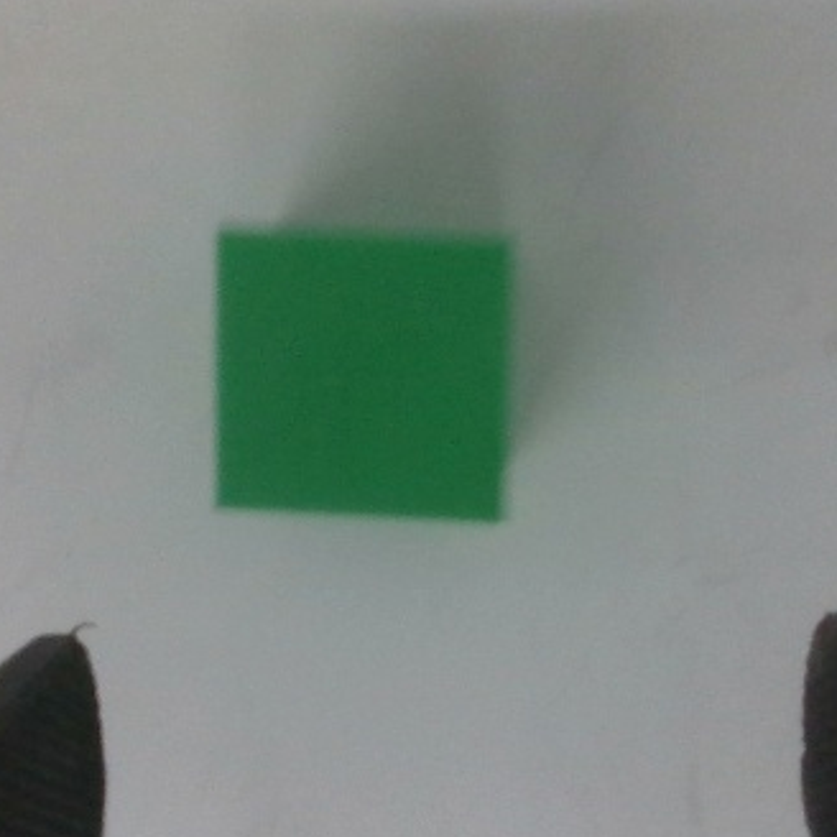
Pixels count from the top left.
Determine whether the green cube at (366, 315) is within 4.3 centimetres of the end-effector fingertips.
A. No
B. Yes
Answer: A.
